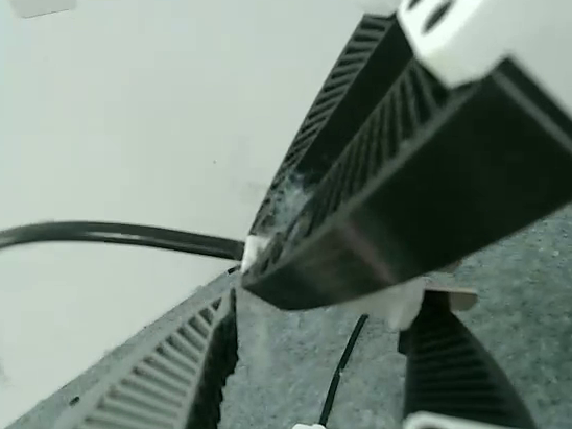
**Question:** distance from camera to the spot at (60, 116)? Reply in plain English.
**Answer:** The camera is separated from the spot at (60, 116) by 0.418 meters.

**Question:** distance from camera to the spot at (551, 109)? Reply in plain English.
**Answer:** The camera is separated from the spot at (551, 109) by 0.059 meters.

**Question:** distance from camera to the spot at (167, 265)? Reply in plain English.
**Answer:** The camera is separated from the spot at (167, 265) by 0.509 meters.

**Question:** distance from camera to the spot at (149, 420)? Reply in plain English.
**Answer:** The camera is separated from the spot at (149, 420) by 0.083 meters.

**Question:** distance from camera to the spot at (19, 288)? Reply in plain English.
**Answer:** The camera is separated from the spot at (19, 288) by 0.431 meters.

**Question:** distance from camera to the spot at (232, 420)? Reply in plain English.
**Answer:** The camera is separated from the spot at (232, 420) by 0.371 meters.

